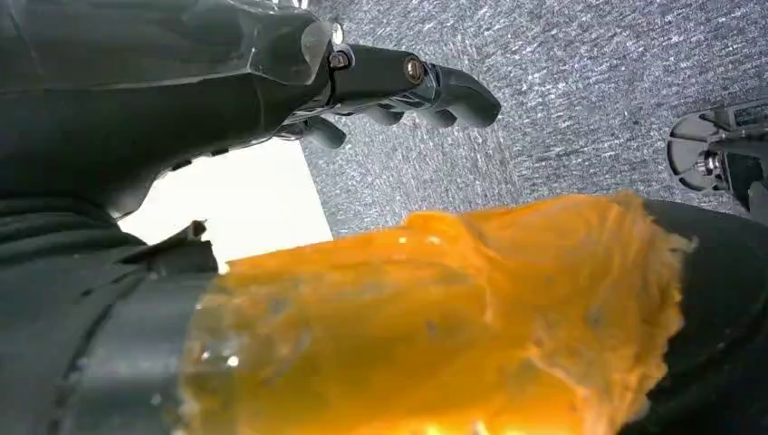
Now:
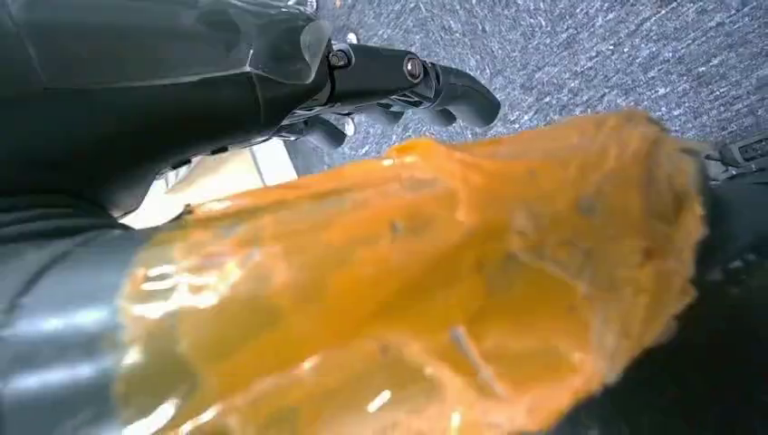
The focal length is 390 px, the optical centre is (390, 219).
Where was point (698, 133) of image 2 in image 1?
[698, 91]
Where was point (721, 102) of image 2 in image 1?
[729, 62]
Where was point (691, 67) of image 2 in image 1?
[711, 17]
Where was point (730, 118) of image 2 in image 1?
[733, 80]
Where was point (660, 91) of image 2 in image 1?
[672, 40]
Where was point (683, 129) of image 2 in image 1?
[684, 85]
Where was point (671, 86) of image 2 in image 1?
[685, 36]
